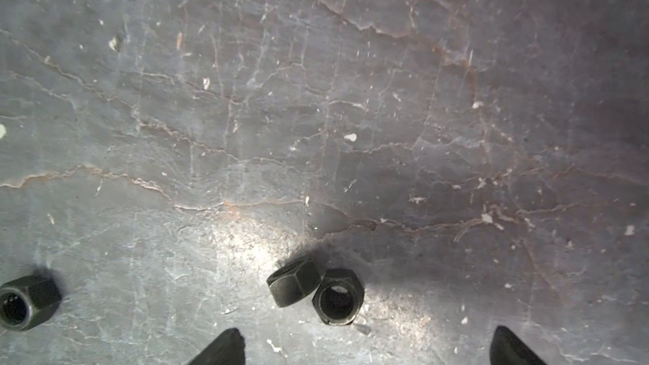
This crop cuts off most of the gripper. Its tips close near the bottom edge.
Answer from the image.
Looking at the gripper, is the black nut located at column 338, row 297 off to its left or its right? left
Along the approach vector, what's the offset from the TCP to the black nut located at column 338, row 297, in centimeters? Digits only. 3.7
